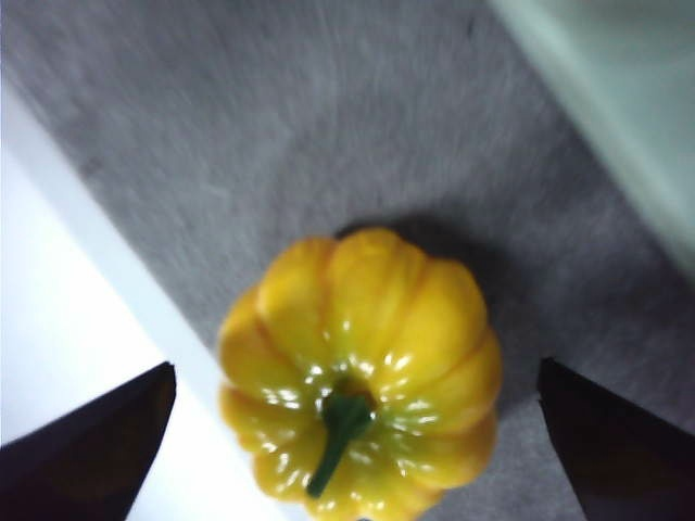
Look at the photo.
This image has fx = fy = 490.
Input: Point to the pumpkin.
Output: (365, 375)
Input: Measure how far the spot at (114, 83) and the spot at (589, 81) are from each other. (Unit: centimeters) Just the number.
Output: 15.6
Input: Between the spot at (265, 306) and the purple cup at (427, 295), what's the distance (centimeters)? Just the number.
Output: can't see any purple cup
